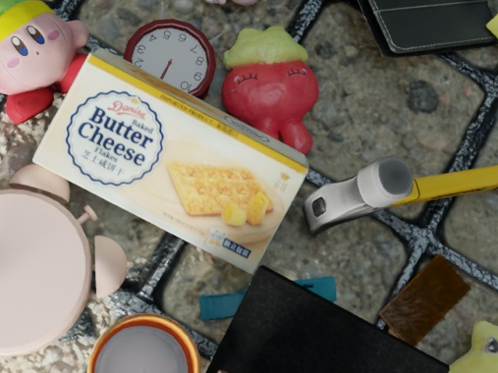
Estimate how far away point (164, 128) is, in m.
0.732
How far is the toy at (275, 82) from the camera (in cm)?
82.8
